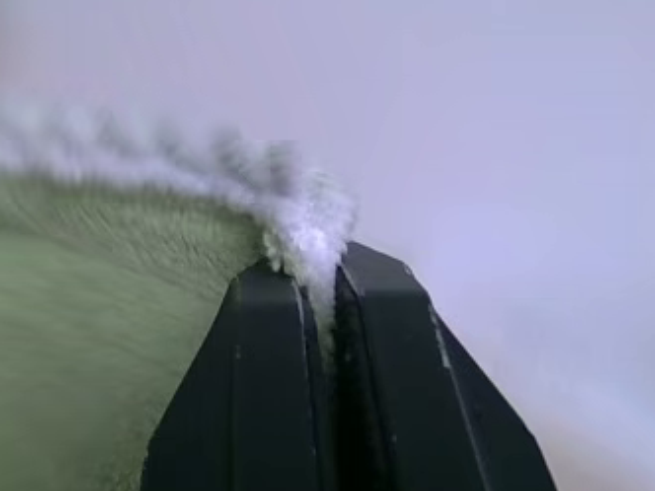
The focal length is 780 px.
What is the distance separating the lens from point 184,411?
6.8cm

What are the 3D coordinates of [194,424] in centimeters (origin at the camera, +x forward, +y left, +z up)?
(6.6, 1.2, -1.5)

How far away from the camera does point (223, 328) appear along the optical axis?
0.249 ft

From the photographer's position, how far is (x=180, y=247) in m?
0.099

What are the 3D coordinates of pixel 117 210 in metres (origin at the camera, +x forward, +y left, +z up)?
(0.098, 0.027, 0.005)

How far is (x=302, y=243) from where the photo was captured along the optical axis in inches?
3.50

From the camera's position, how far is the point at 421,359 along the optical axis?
73 millimetres

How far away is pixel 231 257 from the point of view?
9.7 centimetres

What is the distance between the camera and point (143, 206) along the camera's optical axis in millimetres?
97

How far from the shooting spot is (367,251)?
0.303 feet

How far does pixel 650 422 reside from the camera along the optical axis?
1.646ft

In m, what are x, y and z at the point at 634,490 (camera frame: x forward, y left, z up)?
(0.446, -0.165, -0.133)
